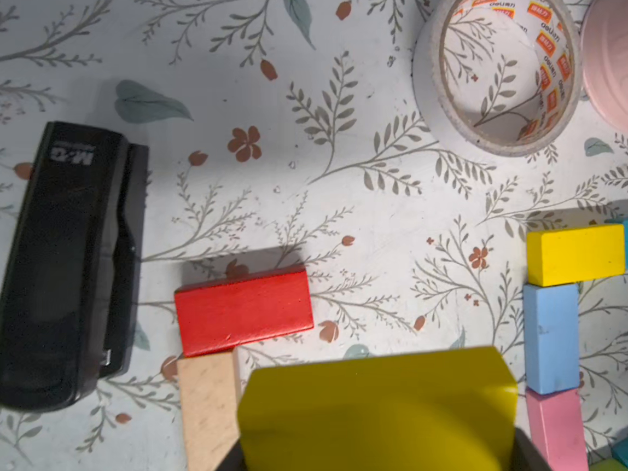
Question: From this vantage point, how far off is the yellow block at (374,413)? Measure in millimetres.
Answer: Around 78mm

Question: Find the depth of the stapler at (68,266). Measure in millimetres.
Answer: Around 151mm

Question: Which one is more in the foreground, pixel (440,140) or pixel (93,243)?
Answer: Pixel (93,243)

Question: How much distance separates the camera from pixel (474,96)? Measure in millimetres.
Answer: Around 200mm

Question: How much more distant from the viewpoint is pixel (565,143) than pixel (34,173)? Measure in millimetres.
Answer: Around 48mm

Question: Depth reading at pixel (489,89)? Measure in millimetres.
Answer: Around 201mm

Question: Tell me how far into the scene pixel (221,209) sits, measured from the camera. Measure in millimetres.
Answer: Around 194mm

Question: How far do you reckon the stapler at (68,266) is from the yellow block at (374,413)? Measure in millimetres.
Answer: Around 126mm

